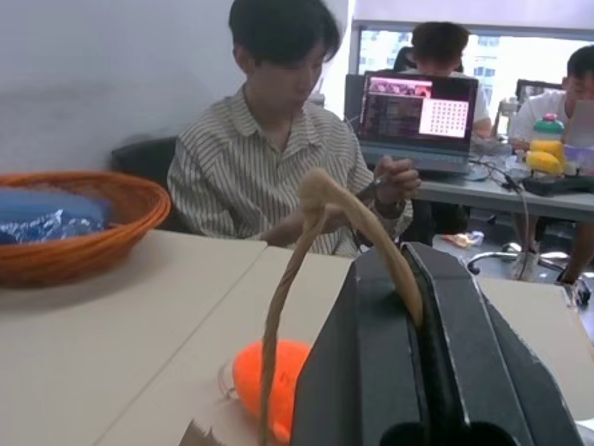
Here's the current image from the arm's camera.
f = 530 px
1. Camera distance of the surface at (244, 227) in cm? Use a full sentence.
Along the camera's viewing axis, the surface at (244, 227) is 106.0 cm out.
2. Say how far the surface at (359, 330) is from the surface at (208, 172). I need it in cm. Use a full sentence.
Between the surface at (359, 330) and the surface at (208, 172), the distance is 97.9 cm.
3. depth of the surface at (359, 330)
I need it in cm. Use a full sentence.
The picture puts the surface at (359, 330) at a depth of 6.6 cm.
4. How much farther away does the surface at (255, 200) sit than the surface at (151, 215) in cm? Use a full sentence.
Along the optical axis, the surface at (255, 200) is offset behind the surface at (151, 215) by 33.0 cm.
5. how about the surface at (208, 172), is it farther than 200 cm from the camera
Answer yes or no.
No.
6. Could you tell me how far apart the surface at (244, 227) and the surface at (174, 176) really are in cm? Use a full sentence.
The surface at (244, 227) and the surface at (174, 176) are 16.9 cm apart.
